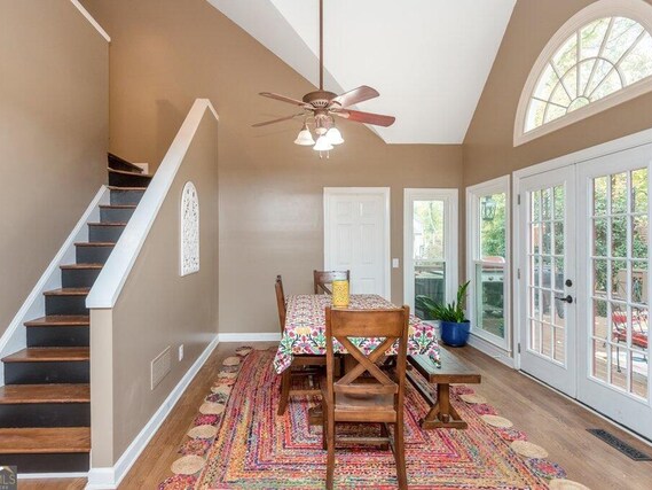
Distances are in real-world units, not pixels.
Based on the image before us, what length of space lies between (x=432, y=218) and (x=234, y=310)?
310 cm

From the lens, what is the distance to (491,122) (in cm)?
429

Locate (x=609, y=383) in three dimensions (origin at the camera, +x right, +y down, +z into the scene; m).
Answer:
(2.15, 1.06, 2.79)

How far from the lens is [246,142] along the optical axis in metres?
4.81

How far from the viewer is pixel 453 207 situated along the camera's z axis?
16.7ft

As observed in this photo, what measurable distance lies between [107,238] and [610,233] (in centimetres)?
447

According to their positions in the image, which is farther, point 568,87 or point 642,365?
point 568,87

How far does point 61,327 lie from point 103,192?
1884mm

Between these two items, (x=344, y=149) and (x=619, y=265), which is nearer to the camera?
(x=619, y=265)

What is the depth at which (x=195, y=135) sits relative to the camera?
141 inches

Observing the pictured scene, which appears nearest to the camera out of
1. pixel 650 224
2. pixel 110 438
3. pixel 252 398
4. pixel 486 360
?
pixel 110 438

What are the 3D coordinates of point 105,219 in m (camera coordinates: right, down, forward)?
(-2.41, -0.28, 3.74)

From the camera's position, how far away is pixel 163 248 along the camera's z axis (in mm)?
2709

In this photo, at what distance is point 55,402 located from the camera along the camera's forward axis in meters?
2.12

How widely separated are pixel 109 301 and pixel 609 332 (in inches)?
137

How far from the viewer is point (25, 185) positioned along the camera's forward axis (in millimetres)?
2717

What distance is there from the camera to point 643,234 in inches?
98.8

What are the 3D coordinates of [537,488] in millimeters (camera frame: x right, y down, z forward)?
(1175, 1353, 2016)

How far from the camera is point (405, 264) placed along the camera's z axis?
5045mm

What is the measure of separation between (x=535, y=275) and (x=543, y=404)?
1201 mm

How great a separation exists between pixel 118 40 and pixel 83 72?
56.4 inches

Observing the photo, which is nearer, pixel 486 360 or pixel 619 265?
pixel 619 265

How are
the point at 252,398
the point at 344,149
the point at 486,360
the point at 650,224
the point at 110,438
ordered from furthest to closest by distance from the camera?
the point at 344,149, the point at 486,360, the point at 252,398, the point at 650,224, the point at 110,438
